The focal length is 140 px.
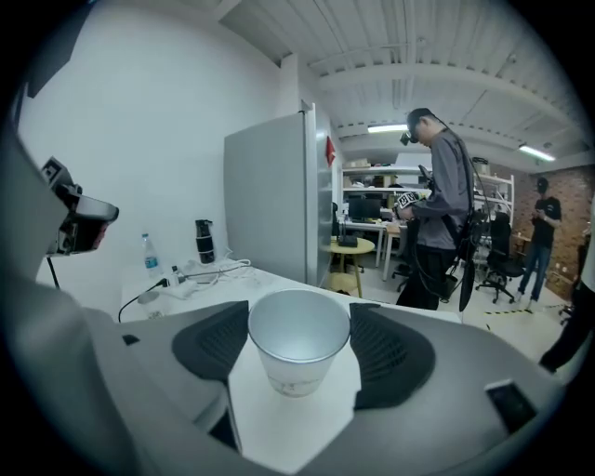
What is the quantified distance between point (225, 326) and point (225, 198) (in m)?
0.825

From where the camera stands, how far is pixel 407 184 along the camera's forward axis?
99.84 inches

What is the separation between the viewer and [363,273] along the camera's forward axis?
2152mm

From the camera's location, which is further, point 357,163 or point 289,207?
point 357,163

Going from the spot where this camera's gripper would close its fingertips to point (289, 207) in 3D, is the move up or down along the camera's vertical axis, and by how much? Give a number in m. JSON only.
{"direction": "up", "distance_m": 0.174}

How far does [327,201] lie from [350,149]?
10.285ft

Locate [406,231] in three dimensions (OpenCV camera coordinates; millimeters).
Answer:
(1394, -44, 1512)

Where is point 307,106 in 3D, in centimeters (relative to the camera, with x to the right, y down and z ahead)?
(11.4, -137.7, 119.4)

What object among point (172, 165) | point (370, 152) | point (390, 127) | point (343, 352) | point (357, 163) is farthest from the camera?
point (370, 152)

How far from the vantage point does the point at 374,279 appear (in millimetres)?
1965

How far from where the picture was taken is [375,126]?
1903mm

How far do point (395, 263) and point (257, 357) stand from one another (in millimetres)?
2914

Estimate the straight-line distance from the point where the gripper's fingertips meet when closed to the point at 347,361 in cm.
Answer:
28.7

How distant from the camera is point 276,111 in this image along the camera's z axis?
45.60 inches

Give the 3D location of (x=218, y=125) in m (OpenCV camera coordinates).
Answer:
(-0.527, -0.734, 0.724)

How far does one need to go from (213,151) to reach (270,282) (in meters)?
0.866

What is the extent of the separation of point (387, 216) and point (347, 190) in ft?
3.312

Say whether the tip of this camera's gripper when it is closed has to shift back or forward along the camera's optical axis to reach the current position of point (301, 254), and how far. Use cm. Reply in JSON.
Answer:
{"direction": "forward", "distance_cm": 53.9}

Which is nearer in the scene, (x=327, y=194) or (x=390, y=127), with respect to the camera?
(x=327, y=194)

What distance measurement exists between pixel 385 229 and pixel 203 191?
101.09 inches

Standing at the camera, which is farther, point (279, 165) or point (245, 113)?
point (245, 113)

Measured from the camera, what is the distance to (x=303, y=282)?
672 millimetres

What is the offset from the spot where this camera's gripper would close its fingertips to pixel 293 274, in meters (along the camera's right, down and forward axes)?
(-0.010, 0.148, 0.578)

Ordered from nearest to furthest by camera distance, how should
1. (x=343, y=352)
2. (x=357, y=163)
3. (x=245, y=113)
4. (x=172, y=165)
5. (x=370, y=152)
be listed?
1. (x=343, y=352)
2. (x=172, y=165)
3. (x=245, y=113)
4. (x=357, y=163)
5. (x=370, y=152)

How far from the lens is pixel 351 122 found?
2.486 metres

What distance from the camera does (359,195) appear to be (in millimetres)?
3054

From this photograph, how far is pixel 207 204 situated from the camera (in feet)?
2.536
